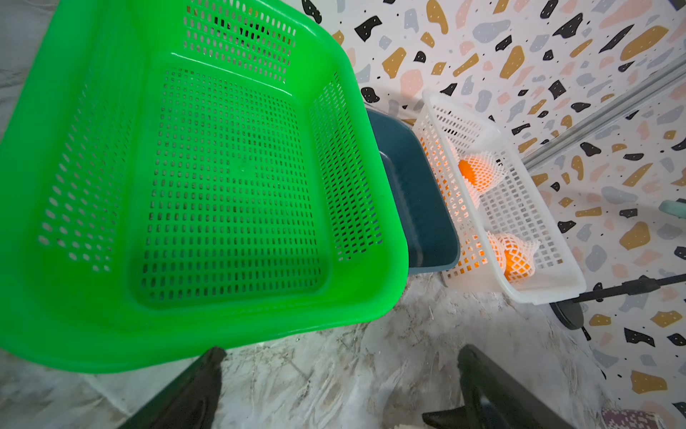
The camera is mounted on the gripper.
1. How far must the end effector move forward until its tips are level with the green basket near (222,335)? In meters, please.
The axial distance from the jaws to the green basket near (222,335) is 0.037 metres.
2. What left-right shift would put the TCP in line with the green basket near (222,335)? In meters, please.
Seen from the wrist camera, the green basket near (222,335) is offset from the fingertips by 0.069 metres left.
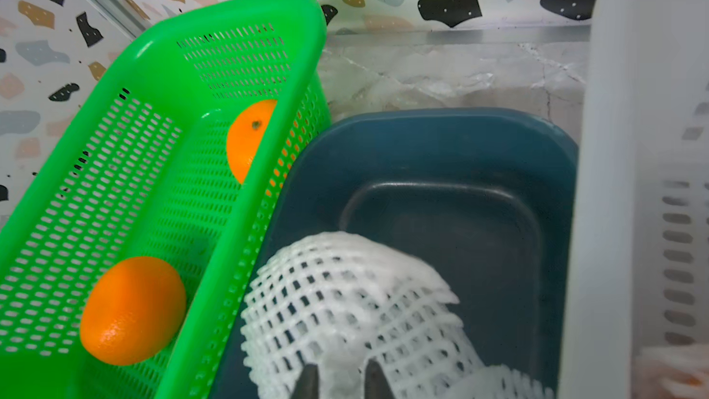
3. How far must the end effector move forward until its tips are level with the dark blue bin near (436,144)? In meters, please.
The axial distance from the jaws to the dark blue bin near (436,144) is 0.128 metres.
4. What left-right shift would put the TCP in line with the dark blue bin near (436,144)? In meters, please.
Seen from the wrist camera, the dark blue bin near (436,144) is offset from the fingertips by 0.057 metres right.
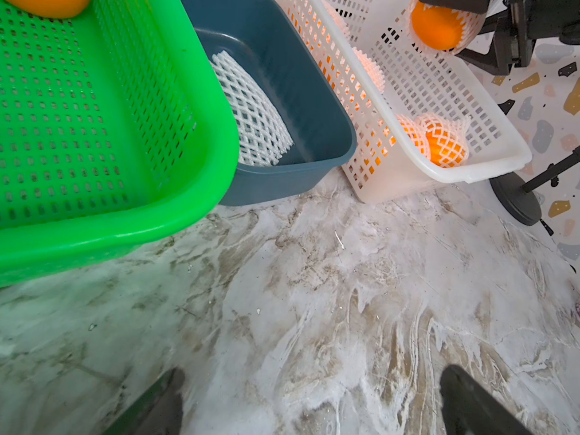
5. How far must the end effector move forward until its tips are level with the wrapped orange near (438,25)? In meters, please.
The axial distance from the jaws to the wrapped orange near (438,25) is 0.299 metres.
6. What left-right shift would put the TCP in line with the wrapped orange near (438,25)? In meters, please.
Seen from the wrist camera, the wrapped orange near (438,25) is offset from the fingertips by 0.134 metres right.
